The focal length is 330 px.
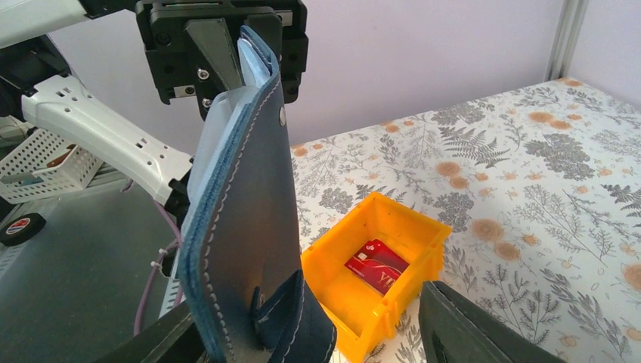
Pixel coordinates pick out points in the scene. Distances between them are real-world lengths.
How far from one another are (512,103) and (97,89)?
2.820 ft

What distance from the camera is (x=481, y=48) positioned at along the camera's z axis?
0.700 m

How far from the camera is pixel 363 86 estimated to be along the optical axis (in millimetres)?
718

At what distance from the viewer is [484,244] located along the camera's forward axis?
1.445 ft

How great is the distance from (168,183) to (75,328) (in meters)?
0.268

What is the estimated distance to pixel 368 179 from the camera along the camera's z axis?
23.35 inches

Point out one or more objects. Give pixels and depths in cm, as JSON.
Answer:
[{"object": "holder", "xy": [242, 219], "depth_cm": 7.0}]

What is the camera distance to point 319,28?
24.84 inches

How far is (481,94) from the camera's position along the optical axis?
2.523 feet

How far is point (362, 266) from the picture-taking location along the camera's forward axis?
433 millimetres

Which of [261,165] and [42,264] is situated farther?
[42,264]

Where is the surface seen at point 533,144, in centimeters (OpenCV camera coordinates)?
(37.9, -7.2, 57.6)

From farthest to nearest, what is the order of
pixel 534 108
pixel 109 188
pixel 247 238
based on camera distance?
pixel 109 188 > pixel 534 108 > pixel 247 238

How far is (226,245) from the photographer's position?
63 mm

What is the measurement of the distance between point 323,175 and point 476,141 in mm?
297

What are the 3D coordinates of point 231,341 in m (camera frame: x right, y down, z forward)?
(-0.018, 0.031, 0.063)

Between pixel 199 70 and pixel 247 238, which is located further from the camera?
pixel 199 70

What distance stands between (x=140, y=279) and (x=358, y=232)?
1.161ft
